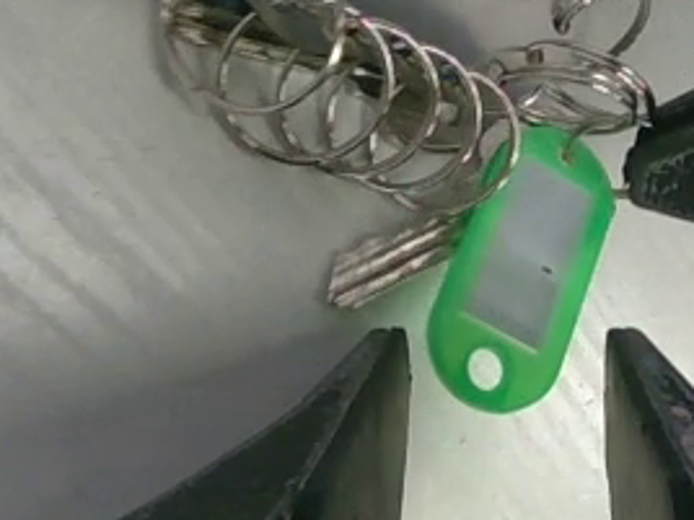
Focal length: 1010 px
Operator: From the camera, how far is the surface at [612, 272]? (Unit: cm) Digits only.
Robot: 18.5
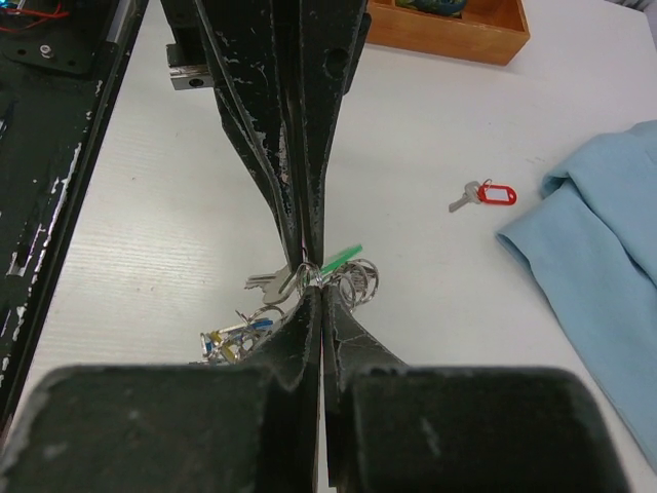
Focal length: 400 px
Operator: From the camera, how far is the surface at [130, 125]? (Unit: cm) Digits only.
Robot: 36.0
